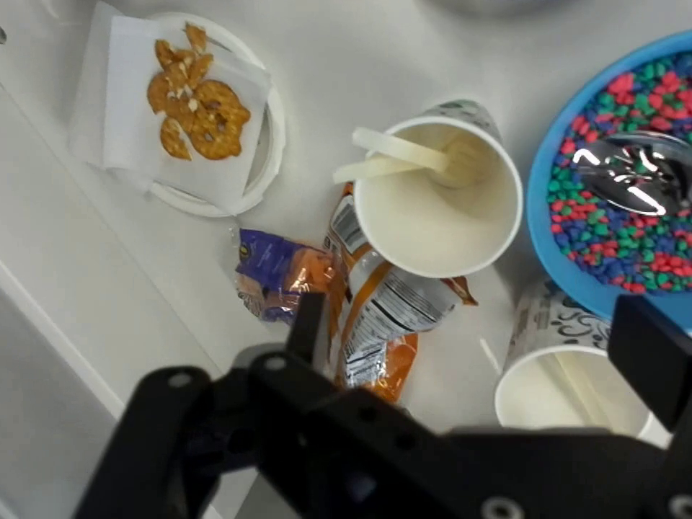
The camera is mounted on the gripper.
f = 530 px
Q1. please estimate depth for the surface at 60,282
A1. Approx. 18.2in.

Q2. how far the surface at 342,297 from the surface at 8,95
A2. Approx. 13.5in.

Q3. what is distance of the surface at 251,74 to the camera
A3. Approx. 14.8in.

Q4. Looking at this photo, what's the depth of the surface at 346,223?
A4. Approx. 15.1in.

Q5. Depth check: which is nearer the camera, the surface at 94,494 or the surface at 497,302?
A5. The surface at 94,494.

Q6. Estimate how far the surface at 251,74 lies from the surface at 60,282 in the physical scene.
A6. Approx. 9.8in.

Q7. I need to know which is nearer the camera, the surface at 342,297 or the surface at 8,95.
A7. The surface at 342,297.

